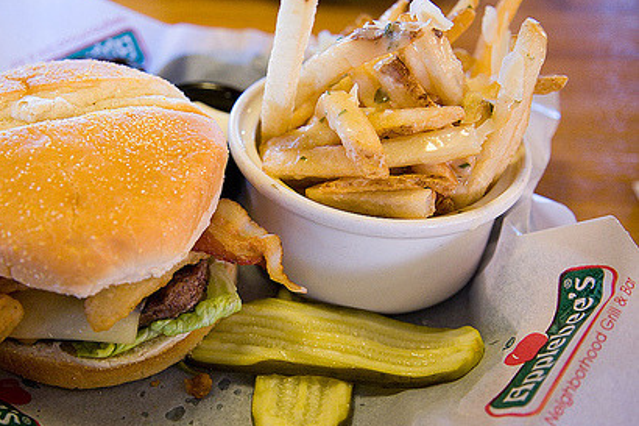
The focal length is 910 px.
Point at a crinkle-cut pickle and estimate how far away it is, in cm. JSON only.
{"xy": [338, 345], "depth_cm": 32.8}
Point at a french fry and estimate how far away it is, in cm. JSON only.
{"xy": [390, 147], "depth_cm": 31.6}
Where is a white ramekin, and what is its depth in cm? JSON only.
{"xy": [365, 241], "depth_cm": 33.3}
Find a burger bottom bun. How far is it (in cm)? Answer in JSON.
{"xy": [94, 369], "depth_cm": 31.4}
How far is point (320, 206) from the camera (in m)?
0.33
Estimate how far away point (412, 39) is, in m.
0.31
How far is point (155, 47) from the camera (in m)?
0.50
